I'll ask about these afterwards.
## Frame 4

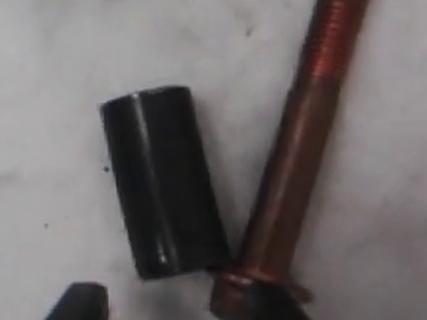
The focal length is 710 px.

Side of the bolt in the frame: right.
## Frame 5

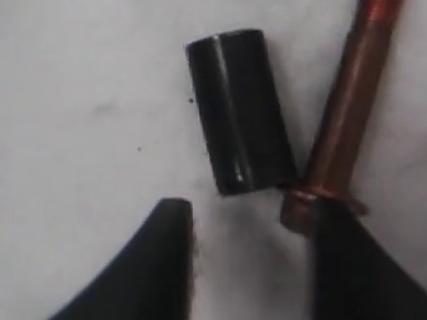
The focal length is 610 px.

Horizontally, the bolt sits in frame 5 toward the right.
